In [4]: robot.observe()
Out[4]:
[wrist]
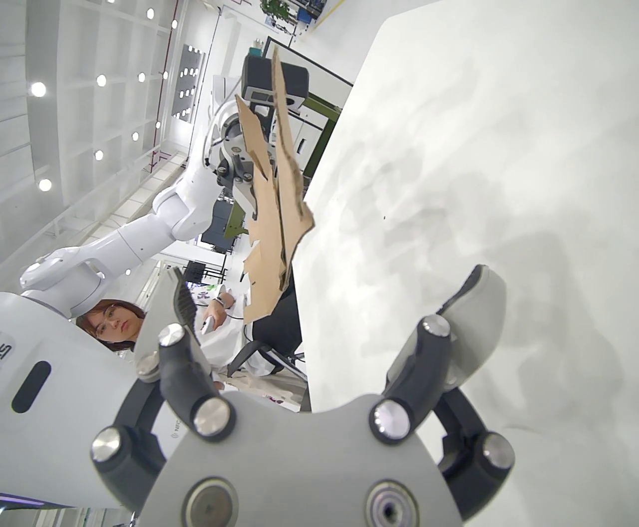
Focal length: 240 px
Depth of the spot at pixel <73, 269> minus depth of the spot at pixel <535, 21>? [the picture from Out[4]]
About 27.1 cm

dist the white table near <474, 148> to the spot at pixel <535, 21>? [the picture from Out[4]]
About 12.2 cm

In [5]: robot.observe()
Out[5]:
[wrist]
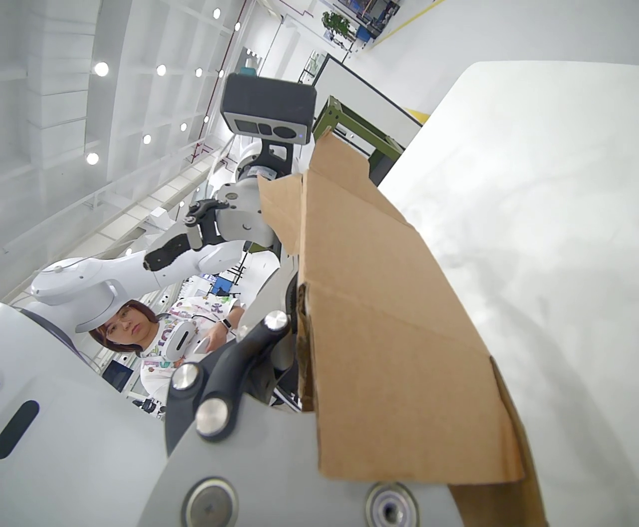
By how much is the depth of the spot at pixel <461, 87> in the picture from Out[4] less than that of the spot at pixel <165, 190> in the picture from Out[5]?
527.3 cm

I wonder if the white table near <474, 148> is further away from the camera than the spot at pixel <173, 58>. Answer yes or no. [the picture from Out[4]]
No

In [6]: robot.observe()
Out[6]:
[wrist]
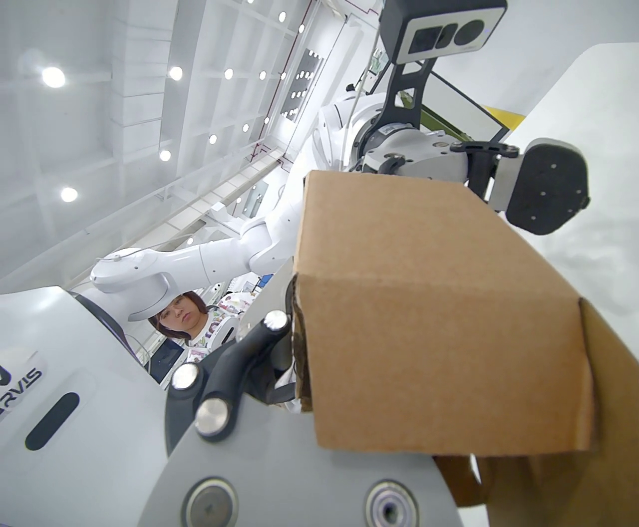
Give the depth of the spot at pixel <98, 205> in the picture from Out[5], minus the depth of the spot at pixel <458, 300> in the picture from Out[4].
433.1 cm

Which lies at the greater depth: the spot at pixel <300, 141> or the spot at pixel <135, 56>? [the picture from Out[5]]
The spot at pixel <135, 56>

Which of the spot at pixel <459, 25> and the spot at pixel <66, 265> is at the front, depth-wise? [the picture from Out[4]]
The spot at pixel <459, 25>

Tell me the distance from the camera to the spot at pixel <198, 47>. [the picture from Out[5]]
About 463.9 cm

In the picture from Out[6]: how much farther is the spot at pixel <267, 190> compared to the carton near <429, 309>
About 625.5 cm

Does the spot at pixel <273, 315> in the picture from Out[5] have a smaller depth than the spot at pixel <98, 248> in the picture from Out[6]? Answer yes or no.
Yes

